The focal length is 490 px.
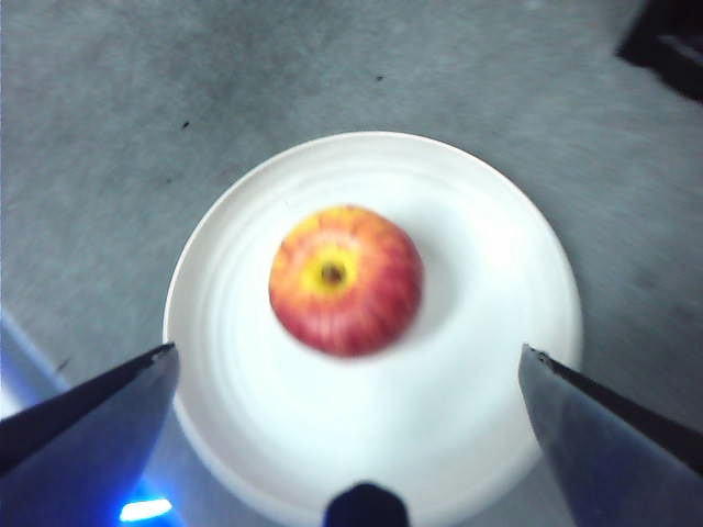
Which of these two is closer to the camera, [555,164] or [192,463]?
[192,463]

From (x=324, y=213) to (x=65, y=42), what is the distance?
0.250 metres

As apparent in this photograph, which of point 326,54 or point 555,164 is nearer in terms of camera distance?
point 555,164

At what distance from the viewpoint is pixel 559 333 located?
0.240 meters

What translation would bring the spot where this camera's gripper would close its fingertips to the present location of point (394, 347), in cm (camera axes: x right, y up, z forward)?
(1.8, -1.9, 12.3)

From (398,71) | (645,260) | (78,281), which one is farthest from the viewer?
(398,71)

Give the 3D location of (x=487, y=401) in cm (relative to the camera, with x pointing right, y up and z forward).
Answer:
(6.1, -6.7, 23.9)

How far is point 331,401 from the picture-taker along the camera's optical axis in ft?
0.815

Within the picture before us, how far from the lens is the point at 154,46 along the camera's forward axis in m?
0.322

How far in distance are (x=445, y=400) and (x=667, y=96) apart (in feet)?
0.708

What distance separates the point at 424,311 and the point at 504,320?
0.134 feet

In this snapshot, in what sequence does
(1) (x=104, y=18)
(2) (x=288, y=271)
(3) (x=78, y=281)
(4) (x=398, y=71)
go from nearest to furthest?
(2) (x=288, y=271) → (3) (x=78, y=281) → (4) (x=398, y=71) → (1) (x=104, y=18)

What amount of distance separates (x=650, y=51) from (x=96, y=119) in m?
0.332

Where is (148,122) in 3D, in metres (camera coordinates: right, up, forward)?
(-0.131, 0.086, 0.307)

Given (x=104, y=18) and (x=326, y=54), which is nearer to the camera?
(x=326, y=54)

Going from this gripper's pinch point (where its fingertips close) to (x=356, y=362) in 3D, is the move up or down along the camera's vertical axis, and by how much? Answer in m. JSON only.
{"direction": "down", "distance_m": 0.026}

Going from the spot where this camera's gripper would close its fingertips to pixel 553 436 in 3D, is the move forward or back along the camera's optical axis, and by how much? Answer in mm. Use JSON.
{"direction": "back", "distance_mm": 27}

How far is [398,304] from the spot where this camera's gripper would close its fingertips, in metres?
0.072

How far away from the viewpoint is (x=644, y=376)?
24.7 cm

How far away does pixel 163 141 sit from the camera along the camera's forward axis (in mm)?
303

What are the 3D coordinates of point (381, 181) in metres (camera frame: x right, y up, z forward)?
(0.012, 0.045, 0.276)

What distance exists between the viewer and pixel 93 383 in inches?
3.65

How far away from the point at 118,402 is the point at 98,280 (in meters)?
0.219

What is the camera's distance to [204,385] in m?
0.248

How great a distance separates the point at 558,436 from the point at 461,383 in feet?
0.468

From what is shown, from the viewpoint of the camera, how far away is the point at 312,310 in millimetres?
202

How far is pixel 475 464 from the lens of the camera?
227 millimetres
